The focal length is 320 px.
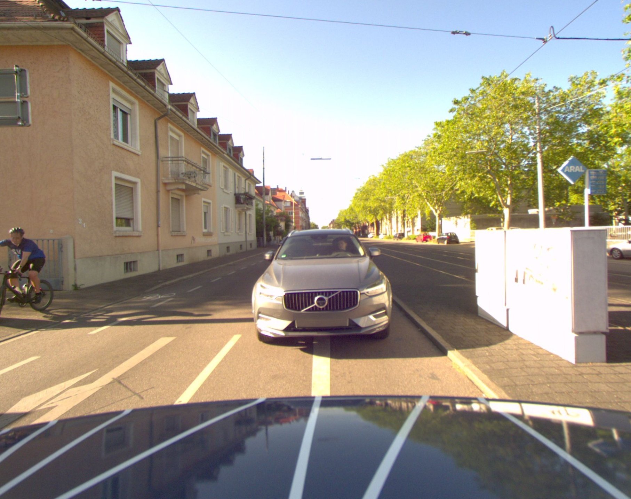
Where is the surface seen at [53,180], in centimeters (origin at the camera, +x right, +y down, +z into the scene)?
(-763, -201, 921)

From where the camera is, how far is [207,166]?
20.7 metres

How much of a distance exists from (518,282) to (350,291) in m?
2.15

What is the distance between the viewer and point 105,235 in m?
10.7

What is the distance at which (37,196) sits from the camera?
9247 mm

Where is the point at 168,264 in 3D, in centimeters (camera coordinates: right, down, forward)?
(-690, 68, 1496)

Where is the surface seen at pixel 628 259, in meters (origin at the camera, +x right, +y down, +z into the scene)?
(16.49, 0.51, 16.57)

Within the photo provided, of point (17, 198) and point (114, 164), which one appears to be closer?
point (17, 198)

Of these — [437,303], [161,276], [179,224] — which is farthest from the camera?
[179,224]

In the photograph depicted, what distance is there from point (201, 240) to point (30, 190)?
10126mm

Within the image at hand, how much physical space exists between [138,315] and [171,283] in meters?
4.28

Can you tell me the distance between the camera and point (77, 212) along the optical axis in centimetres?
951

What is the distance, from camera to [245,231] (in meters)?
29.7

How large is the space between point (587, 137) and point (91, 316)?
3438cm

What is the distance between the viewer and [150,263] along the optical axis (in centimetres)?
1341

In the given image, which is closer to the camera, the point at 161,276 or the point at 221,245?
the point at 161,276

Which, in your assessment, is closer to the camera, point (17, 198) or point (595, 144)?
point (17, 198)

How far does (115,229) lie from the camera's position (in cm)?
1137

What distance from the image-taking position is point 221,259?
2119cm

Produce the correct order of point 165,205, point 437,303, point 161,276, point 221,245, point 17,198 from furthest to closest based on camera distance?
point 221,245, point 165,205, point 161,276, point 17,198, point 437,303

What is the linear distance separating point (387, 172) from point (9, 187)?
53.1m

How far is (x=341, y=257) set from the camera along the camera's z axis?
6.24 m

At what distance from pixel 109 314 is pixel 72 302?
5.94 ft
